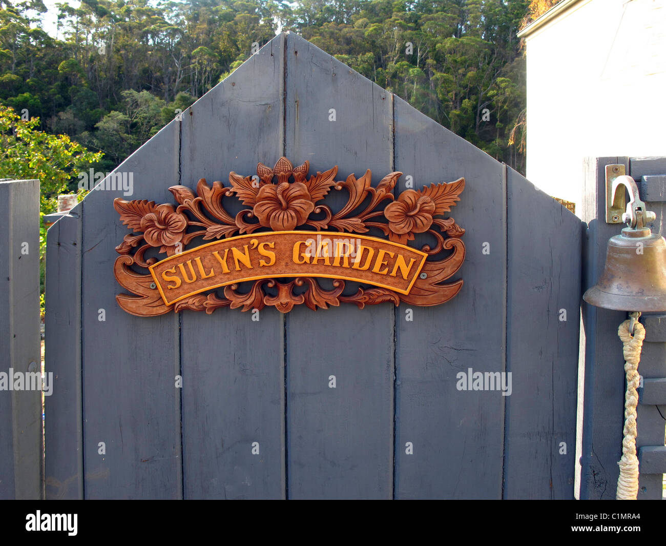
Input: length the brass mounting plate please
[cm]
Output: 8.6 centimetres
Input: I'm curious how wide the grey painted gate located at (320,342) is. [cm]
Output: 80.7 centimetres
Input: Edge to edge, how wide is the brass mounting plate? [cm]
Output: 2.8 centimetres
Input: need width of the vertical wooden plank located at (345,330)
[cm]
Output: 15.8 centimetres
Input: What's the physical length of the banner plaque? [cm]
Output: 51.1 centimetres
